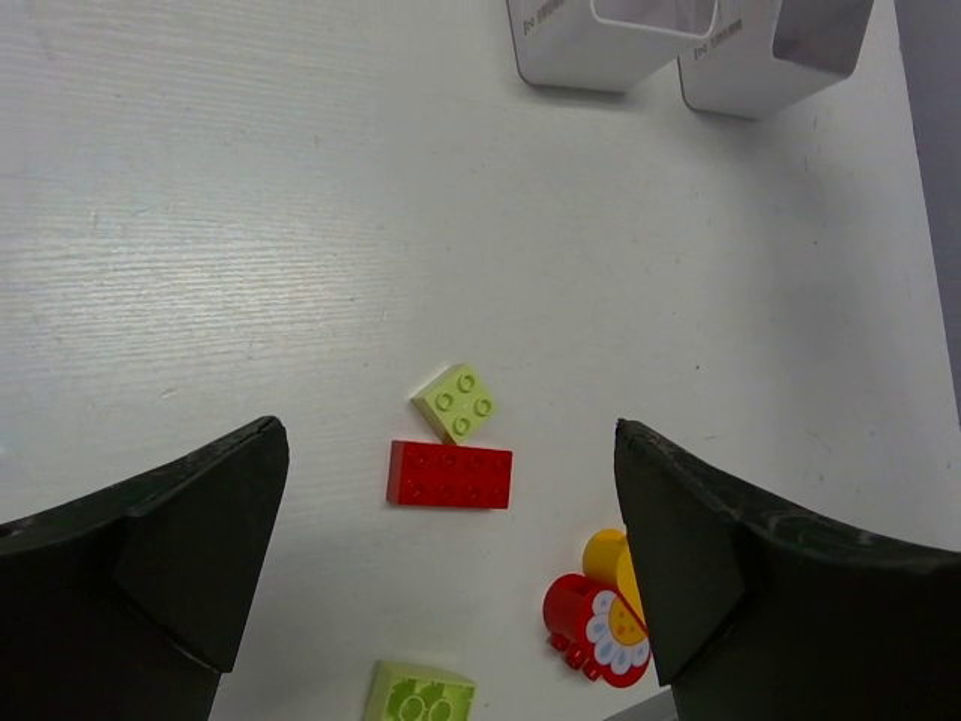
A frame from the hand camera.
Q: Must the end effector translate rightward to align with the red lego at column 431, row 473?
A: nope
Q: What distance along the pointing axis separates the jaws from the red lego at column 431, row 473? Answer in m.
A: 0.066
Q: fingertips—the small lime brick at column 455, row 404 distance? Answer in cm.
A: 16.1
